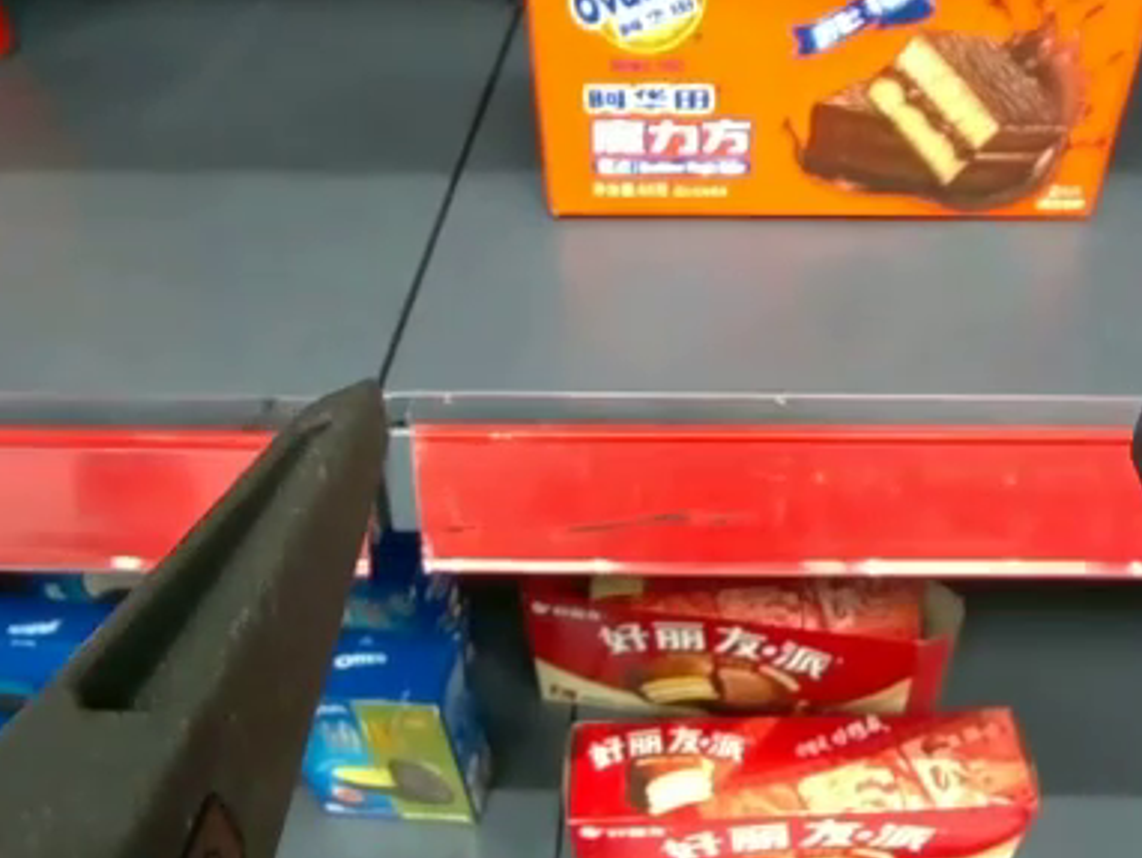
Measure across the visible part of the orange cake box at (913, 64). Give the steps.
Physical span ~ 17.5 cm
Opposite edges: (533, 64), (1137, 64)
Span in the image = 1137 - 533 = 604 px
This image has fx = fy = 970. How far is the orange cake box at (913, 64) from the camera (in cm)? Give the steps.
Distance from the camera = focal length * physical span / span in the image = 970 * 17.5 / 604 = 28.1 cm
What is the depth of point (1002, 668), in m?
0.660
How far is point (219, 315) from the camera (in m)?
0.279
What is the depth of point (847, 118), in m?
0.291
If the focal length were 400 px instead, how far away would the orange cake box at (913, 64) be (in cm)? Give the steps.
Distance from the camera = focal length * physical span / span in the image = 400 * 17.5 / 604 = 11.6 cm
